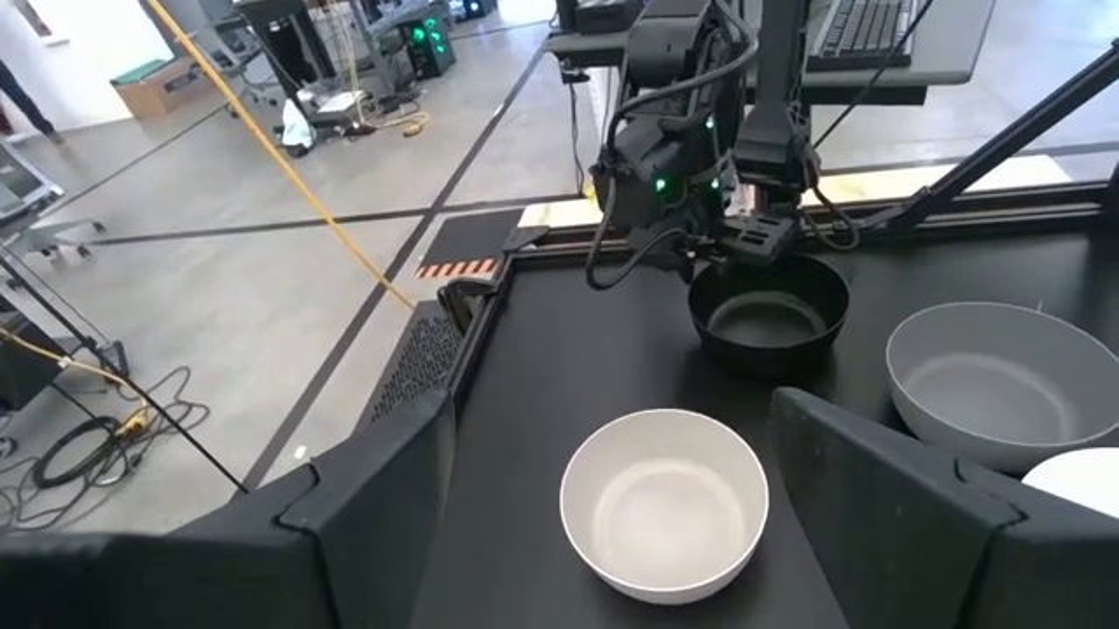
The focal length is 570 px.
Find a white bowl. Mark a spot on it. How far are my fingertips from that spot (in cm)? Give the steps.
Where the fingertips would meet: pixel (616, 418), depth ≈ 11.0 cm
White bowl: pixel (661, 490), depth ≈ 50.1 cm
Forward = object depth - fingertip depth = 50.1 - 11.0 = 39.1 cm
Right of the fingertips ≈ 7.7 cm
Down from the fingertips ≈ 13.2 cm
Distance = √(forward² + right² + down²) = √(39.1² + 7.7² + 13.2²) = 42.0 cm
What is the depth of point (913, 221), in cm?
67.1
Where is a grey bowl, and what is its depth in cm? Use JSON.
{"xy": [1004, 376], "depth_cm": 50.0}
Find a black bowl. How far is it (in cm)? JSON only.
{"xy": [766, 308], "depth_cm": 64.6}
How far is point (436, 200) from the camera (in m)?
3.15
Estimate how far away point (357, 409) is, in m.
1.97
